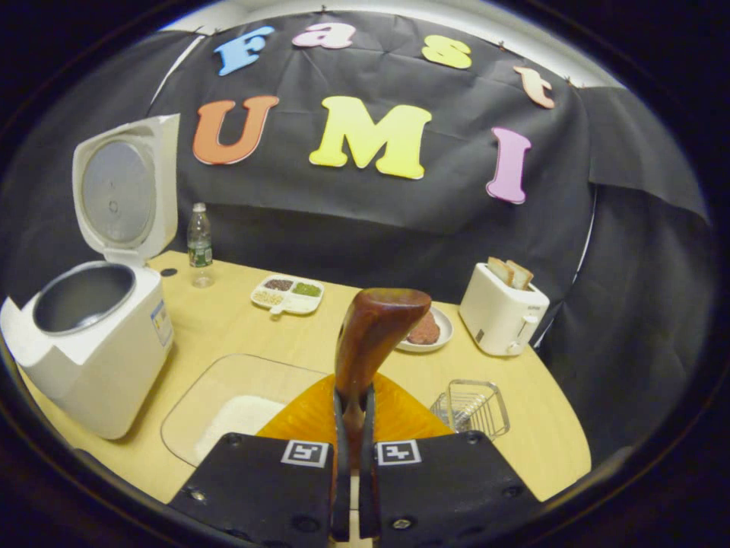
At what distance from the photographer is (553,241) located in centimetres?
74.4

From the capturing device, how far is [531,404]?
304mm

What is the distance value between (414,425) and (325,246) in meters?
0.709

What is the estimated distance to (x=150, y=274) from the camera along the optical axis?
251mm

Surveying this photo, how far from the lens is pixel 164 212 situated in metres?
0.221

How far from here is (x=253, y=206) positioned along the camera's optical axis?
0.698 metres

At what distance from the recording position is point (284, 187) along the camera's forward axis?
69.0 cm

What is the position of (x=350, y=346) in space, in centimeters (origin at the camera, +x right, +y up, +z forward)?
(-0.5, -3.3, 9.5)

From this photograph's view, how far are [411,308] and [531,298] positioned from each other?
0.448 m

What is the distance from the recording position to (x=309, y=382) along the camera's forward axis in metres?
0.323

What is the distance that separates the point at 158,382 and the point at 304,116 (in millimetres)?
854

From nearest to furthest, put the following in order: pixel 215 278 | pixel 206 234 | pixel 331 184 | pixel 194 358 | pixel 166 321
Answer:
pixel 166 321 → pixel 194 358 → pixel 206 234 → pixel 215 278 → pixel 331 184

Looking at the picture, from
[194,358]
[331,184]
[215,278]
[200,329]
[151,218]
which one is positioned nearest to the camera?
[151,218]

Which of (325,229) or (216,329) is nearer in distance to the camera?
(216,329)

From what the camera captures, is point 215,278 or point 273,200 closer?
point 215,278

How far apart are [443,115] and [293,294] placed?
78.8cm

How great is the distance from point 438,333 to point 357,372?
16.81 inches

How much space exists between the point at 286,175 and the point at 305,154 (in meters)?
0.097

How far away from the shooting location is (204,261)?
1.589ft

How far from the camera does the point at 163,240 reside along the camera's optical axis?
0.781ft

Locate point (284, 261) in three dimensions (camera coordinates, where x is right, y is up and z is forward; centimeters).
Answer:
(-26.1, 4.7, 76.7)

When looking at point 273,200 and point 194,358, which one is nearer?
point 194,358

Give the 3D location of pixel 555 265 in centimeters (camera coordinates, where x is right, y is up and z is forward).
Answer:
(77.9, 4.6, 77.4)
